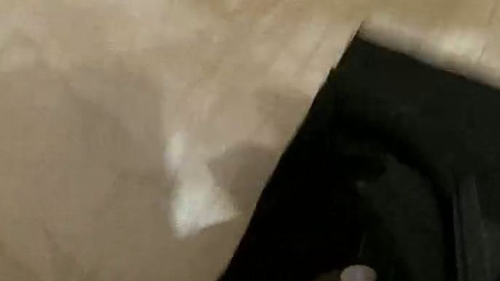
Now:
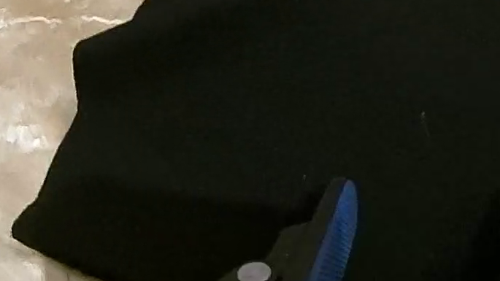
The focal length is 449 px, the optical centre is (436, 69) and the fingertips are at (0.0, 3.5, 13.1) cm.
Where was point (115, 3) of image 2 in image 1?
[301, 50]
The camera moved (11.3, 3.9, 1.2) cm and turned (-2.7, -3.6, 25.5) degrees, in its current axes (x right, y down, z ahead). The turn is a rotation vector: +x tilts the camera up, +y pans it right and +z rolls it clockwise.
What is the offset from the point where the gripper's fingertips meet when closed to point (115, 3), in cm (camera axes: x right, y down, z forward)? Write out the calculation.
In image 1: (301, 50)
Lens distortion: too large to triangulate
Depth ≈ 18.3 cm
Right of the camera ≈ -16.2 cm
Down from the camera ≈ -3.3 cm
From the fingertips = (right, down, depth) − fingertips = (-16.2, -3.3, 18.3) − (0.0, 3.5, 13.1) = (-16.2, -6.8, 5.2) cm
Would the fingertips close on that exact spot? no
